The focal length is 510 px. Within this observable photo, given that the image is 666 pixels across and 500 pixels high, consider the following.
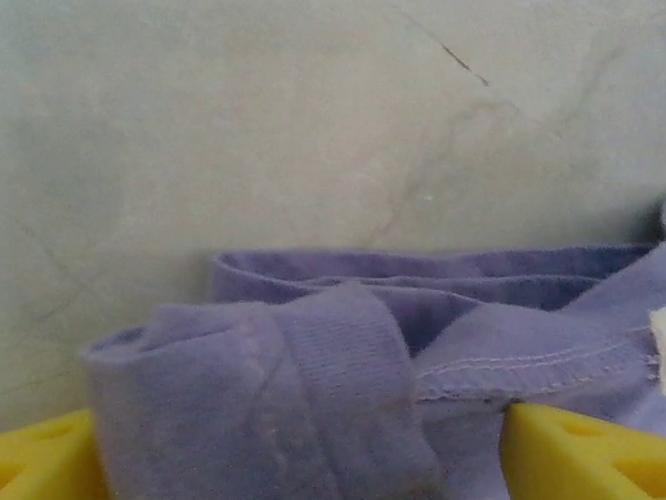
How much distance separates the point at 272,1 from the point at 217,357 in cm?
7.1

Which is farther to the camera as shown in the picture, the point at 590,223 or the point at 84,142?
the point at 590,223

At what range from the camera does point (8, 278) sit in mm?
82

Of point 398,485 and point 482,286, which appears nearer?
point 398,485

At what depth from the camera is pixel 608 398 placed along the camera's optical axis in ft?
0.338

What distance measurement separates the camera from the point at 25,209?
81 millimetres

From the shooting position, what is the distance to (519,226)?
0.466 ft

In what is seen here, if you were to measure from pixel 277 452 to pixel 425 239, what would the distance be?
0.073 metres

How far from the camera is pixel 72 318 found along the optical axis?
0.087 metres

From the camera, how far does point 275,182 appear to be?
104 mm

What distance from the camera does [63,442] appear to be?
0.242 ft

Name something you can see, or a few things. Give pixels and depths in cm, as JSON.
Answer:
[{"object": "t-shirt", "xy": [281, 419], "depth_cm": 6.6}]

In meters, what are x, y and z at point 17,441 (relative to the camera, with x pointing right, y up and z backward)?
(-0.048, -0.029, -0.074)

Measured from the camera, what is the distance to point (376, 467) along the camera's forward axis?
0.072 metres

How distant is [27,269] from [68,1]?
4.5cm

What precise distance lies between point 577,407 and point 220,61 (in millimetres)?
96

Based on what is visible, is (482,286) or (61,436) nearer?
(61,436)

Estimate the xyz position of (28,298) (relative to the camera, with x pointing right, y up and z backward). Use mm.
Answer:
(-52, -8, -83)
